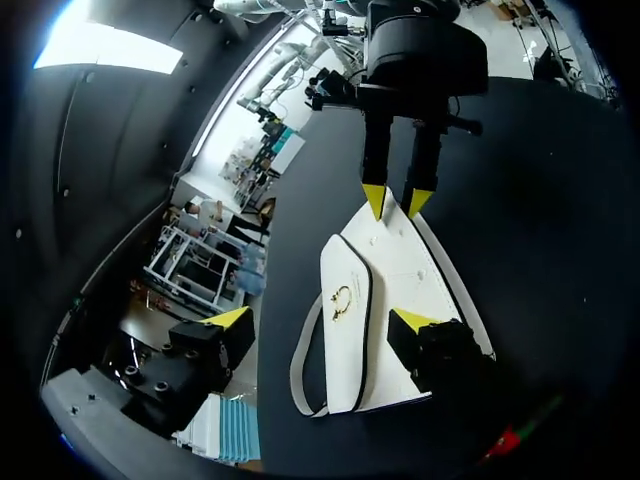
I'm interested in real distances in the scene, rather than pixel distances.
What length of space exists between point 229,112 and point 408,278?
20.987 ft

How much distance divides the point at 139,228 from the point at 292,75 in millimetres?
4474

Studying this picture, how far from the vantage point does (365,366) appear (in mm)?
133

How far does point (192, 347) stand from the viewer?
61 mm

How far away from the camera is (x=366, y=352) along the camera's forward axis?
0.458 feet

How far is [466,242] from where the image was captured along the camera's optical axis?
0.164m

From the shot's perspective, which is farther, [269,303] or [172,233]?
[172,233]

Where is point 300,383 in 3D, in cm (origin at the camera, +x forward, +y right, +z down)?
(24.8, -2.8, 20.7)

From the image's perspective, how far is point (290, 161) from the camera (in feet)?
4.935

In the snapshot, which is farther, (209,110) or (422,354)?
(209,110)

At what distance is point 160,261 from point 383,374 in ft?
13.096

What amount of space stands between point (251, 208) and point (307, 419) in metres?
6.023

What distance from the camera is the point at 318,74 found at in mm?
3637

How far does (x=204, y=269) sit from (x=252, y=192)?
273.5 cm

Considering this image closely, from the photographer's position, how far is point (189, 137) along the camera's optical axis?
4.607 meters

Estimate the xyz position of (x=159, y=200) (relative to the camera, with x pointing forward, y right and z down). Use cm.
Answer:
(451.1, -438.6, -101.9)

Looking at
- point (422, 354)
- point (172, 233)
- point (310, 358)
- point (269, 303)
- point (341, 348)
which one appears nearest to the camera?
point (422, 354)

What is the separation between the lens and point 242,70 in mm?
4127

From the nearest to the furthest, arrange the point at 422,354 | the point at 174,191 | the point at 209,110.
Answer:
the point at 422,354 → the point at 209,110 → the point at 174,191

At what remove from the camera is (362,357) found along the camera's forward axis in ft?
0.446

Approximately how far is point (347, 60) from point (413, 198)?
5.947 metres

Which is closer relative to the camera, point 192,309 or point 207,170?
point 192,309

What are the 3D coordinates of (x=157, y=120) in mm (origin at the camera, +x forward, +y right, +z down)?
(3367, -3913, -2826)
